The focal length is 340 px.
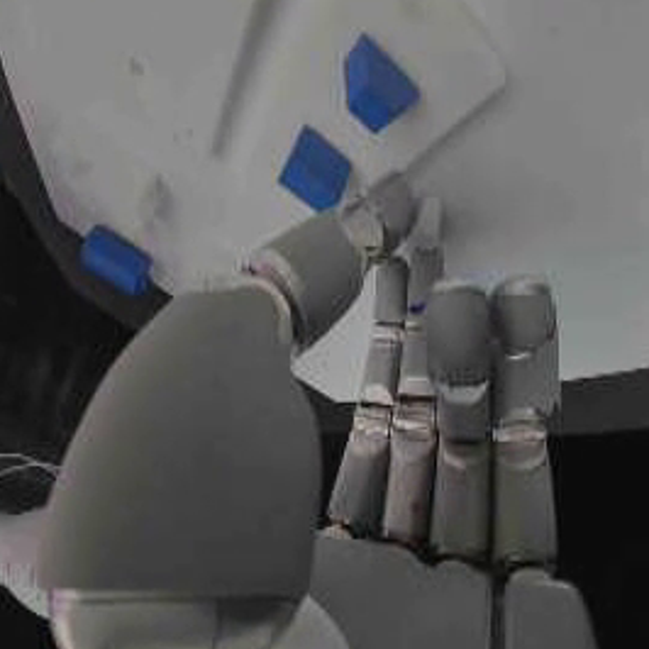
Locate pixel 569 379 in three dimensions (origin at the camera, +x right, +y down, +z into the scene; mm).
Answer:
(161, 27, 181)

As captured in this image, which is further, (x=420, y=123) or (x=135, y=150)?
(x=135, y=150)

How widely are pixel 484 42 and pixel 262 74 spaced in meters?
0.08

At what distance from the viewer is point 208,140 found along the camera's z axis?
0.13 m

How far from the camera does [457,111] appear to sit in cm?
8.4

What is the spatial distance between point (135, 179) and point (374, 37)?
0.15 m

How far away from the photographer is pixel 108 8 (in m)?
0.09

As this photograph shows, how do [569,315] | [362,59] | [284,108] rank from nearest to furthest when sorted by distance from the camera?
[362,59] → [284,108] → [569,315]

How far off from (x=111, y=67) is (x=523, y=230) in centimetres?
18.0

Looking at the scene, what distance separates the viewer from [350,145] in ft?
0.35

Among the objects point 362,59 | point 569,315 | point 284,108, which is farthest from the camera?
point 569,315

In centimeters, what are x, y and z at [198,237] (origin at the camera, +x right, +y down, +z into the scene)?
(-8.4, -4.7, 21.1)

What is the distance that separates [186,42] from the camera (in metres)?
0.10

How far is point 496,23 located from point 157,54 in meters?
0.11

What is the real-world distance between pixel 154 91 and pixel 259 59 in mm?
51

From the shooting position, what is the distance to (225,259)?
211mm

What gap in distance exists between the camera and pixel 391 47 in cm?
7.8

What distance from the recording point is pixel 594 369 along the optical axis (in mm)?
160

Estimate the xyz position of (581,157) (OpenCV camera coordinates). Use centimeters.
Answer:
(8.2, -4.3, 8.2)

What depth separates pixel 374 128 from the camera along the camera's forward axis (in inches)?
3.22

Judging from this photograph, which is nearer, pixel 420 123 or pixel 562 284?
pixel 420 123

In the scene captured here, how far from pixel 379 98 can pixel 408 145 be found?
2.9cm

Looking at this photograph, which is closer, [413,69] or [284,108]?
[413,69]
